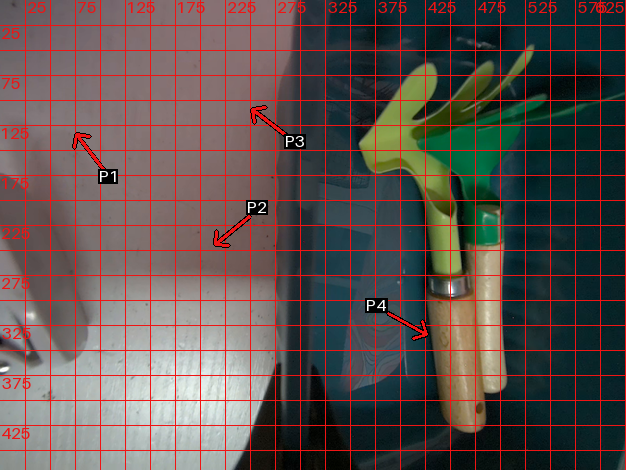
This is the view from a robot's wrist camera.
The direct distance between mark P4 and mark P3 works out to 5.9 inches.
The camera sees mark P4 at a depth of 6.4 inches.
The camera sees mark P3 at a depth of 4.2 inches.
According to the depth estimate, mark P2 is 4.4 inches from the camera.
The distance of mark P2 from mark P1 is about 2.4 inches.
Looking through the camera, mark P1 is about 3.3 inches away.
